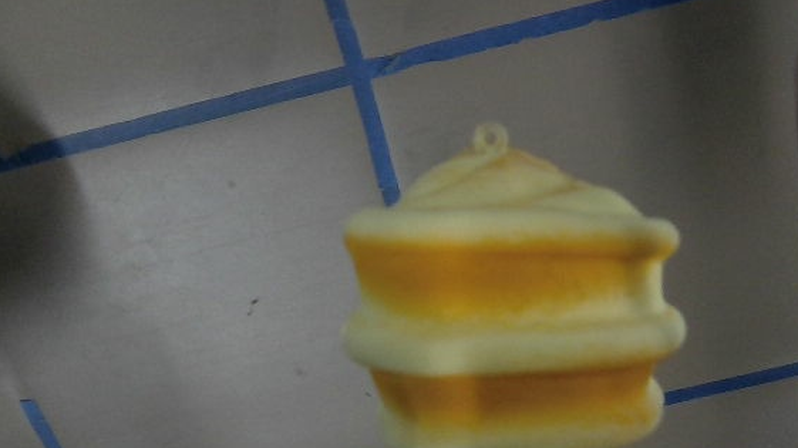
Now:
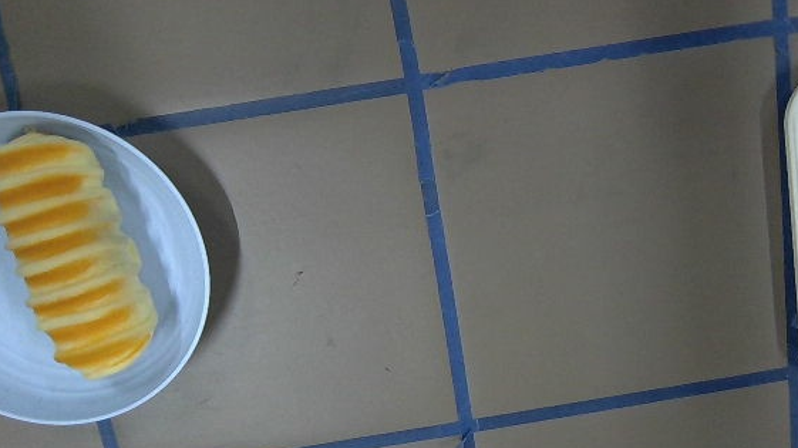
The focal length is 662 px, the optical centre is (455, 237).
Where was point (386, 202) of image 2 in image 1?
[342, 216]
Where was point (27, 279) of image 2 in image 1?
out of view
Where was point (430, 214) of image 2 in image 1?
hidden
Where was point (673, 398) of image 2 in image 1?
[692, 399]
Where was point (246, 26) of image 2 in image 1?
[140, 20]
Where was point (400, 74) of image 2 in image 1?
[340, 62]
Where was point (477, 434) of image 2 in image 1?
out of view
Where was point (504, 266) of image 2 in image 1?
hidden
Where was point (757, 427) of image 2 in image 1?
[787, 421]
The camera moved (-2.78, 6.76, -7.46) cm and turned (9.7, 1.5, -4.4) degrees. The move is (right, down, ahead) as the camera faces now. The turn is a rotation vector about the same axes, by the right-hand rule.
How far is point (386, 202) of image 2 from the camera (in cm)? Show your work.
Match in image 1: (342, 216)
Lens distortion: small
With the camera's turn undone = (342, 216) rotated by (-9.7, -1.5, 4.4) degrees = (321, 319)
Parallax in y = 319 − 202 = 117 px
Pixels from centre = 319 − 237 = 82 px
Depth = (focal length × move down − pixels from centre × move ahead) / parallax = (662 × 6.76 − 82 × (-7.46)) / 117 = (4475.12 − (-611.72)) / 117 = 5086.84 / 117 = 43.5 cm
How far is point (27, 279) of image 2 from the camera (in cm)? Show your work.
Match in image 1: out of view, so can't triangulate
Depth ≈ 39.0 cm
